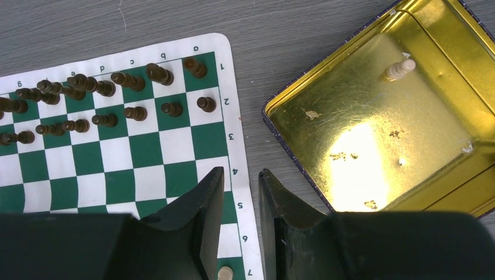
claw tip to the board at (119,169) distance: 19.5 cm
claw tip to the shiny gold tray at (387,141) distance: 17.0 cm
